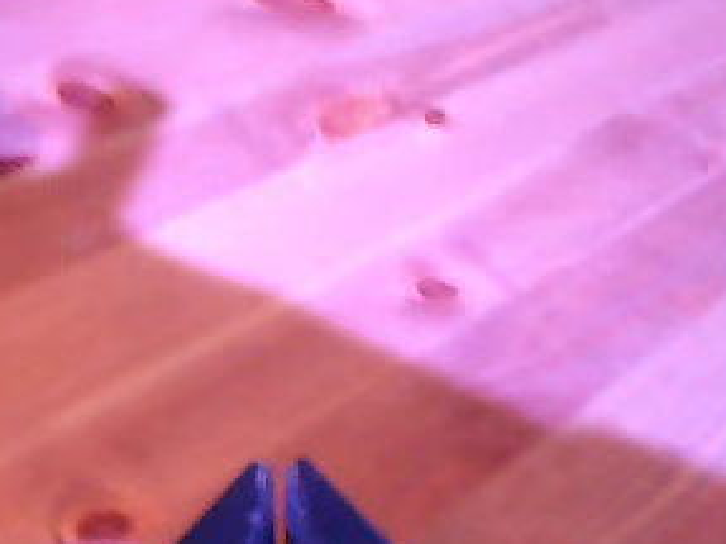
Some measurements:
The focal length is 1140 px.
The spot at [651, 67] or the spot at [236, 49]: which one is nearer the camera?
The spot at [236, 49]
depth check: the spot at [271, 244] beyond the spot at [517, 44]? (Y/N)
N
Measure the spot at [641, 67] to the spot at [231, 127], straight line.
About 9.3 inches
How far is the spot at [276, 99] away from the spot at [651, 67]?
About 8.4 inches
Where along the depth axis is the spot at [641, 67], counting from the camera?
About 23.3 inches
